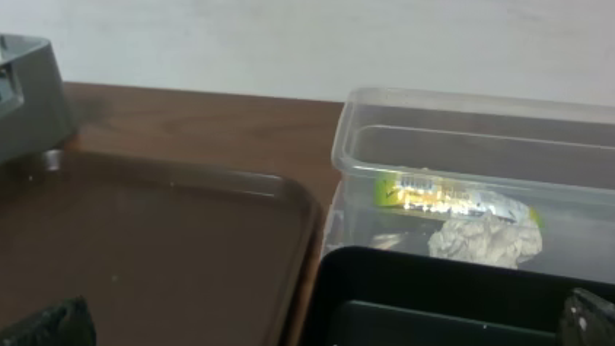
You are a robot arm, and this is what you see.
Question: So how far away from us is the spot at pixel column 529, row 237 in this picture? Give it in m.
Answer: 0.34 meters, roughly.

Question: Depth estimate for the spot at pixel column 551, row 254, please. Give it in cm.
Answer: I'd say 37 centimeters.

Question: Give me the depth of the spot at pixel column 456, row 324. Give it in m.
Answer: Maybe 0.31 meters.

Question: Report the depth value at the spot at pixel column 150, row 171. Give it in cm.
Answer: Close to 45 centimeters.

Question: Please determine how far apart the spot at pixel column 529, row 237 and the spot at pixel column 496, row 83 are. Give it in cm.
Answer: 30 centimeters or so.

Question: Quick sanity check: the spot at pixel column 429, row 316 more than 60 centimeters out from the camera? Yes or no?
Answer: no

